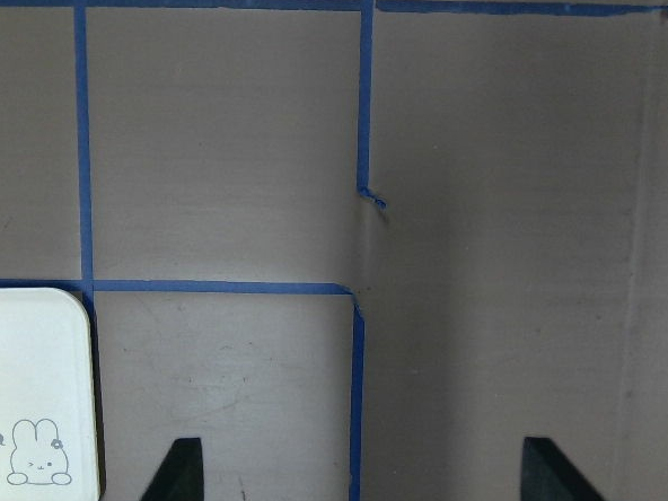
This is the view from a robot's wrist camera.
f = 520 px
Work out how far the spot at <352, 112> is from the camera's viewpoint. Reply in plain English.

It's 17.5 in away.

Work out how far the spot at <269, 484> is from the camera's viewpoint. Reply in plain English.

It's 18.7 in away.

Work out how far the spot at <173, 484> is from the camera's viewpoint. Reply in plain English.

It's 4.6 in away.

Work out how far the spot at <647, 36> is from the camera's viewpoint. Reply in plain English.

It's 17.4 in away.

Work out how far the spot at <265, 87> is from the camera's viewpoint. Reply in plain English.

It's 17.4 in away.

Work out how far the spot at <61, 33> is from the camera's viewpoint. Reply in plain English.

It's 17.2 in away.

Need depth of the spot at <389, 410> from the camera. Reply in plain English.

Around 18.5 in.

